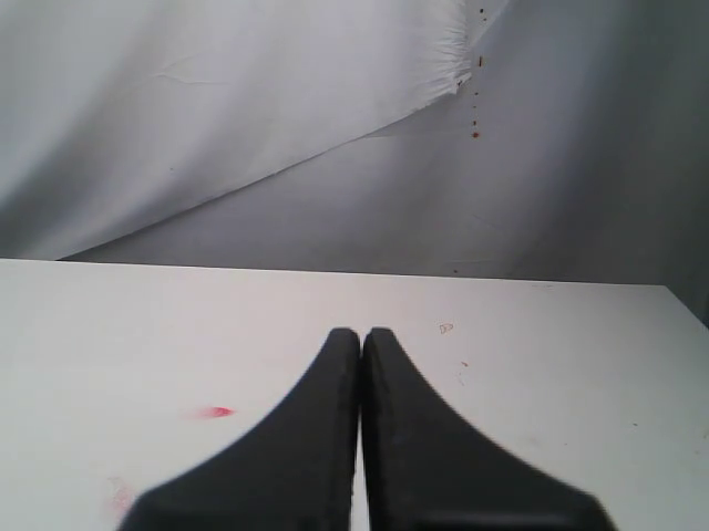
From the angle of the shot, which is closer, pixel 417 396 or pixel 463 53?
pixel 417 396

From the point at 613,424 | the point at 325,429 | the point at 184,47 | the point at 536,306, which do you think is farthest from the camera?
the point at 184,47

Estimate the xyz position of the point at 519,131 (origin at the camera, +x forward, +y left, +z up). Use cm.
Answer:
(87.3, -26.4, 18.0)

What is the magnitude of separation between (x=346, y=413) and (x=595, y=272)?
0.980 metres

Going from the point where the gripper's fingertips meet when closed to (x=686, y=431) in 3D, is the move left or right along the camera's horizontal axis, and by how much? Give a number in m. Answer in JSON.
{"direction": "right", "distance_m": 0.269}

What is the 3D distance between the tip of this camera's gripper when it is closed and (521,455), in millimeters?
347

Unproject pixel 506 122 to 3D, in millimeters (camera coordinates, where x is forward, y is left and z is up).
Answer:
(869, -243, 193)

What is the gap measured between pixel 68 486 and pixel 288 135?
1.973ft

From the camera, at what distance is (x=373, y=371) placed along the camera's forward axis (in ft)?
0.314

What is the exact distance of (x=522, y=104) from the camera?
857 millimetres

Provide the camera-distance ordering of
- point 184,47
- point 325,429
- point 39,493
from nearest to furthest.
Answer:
1. point 325,429
2. point 39,493
3. point 184,47

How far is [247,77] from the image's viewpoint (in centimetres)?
82.6

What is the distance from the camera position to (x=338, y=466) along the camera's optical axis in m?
0.064

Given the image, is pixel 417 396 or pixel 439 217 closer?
pixel 417 396

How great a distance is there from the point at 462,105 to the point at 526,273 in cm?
32.1

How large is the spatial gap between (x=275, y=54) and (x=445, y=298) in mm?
444

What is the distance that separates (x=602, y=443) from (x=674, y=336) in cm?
21.4

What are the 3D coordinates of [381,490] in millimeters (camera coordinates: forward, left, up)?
(68, -4, -31)

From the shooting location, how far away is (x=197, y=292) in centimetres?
65.6

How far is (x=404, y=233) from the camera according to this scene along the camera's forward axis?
947 millimetres

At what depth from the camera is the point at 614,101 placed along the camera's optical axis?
2.783 feet

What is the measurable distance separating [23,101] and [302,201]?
0.448m

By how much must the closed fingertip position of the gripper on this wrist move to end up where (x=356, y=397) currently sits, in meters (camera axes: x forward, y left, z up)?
(-0.023, 0.001, 0.006)

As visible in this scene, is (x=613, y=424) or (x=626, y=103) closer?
(x=613, y=424)

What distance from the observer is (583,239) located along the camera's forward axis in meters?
0.939

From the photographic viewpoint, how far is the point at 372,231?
0.946 meters

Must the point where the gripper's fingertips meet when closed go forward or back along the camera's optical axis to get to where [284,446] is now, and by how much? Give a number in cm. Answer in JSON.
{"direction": "back", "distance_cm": 5.0}
